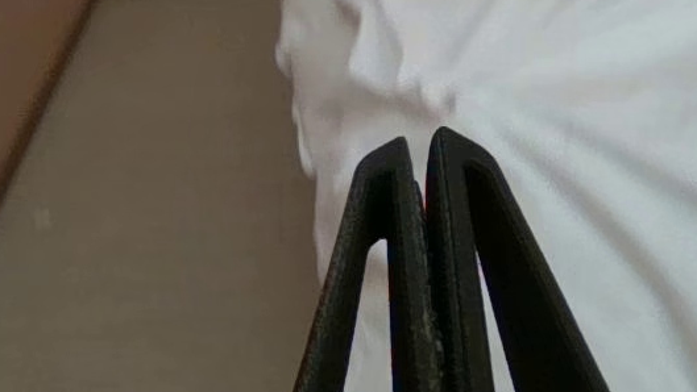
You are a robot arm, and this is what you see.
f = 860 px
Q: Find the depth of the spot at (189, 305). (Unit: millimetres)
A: 1423 millimetres
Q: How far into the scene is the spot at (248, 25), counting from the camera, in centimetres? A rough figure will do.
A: 235 centimetres
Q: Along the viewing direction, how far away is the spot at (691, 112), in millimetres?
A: 620 millimetres
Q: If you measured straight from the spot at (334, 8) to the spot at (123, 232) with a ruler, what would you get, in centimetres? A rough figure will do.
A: 82 centimetres
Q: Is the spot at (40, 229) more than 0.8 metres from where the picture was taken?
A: yes
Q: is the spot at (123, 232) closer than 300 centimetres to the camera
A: yes
